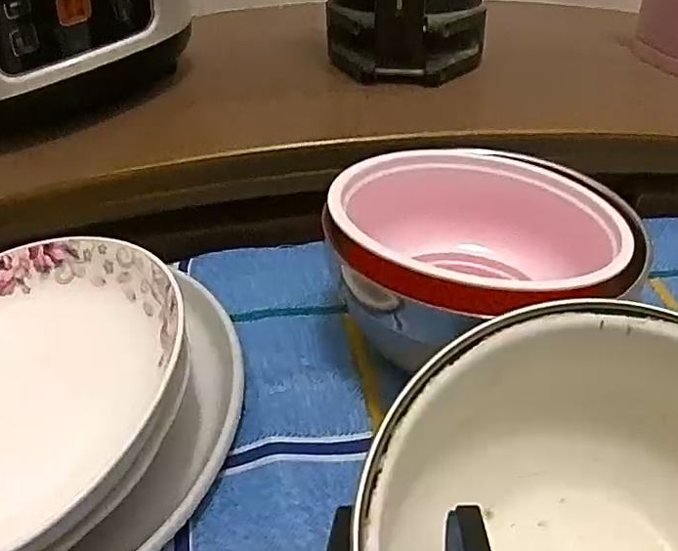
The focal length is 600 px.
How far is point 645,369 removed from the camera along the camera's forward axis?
0.125m

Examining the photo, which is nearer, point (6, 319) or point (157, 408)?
point (157, 408)

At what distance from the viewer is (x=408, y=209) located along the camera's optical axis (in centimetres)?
26.0

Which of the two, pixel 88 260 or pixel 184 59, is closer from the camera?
pixel 88 260

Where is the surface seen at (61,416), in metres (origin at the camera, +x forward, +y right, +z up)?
(0.222, -0.115, -0.053)

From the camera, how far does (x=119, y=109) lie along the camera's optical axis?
38.1 cm

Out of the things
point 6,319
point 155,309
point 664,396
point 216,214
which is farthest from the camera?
point 216,214

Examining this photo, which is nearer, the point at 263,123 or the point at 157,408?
the point at 157,408

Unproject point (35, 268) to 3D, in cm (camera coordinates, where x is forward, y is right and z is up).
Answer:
(26.0, -14.4, 0.8)

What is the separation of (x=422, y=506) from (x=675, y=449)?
0.066 metres

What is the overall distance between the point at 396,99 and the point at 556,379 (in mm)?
269

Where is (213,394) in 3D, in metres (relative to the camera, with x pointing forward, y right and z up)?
(0.233, -0.051, -0.046)

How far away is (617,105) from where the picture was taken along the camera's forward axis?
36.5 centimetres

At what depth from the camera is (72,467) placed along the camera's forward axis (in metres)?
0.202

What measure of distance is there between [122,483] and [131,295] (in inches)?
3.93

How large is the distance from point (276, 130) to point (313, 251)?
7.4cm

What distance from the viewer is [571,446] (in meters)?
0.132

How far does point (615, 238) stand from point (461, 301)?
80 millimetres

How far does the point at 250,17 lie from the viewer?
1.929 ft

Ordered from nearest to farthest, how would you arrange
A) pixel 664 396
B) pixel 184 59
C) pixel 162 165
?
1. pixel 664 396
2. pixel 162 165
3. pixel 184 59

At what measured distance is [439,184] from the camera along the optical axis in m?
0.265

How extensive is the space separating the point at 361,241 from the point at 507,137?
0.168 m

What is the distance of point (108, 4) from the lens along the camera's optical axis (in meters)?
0.331
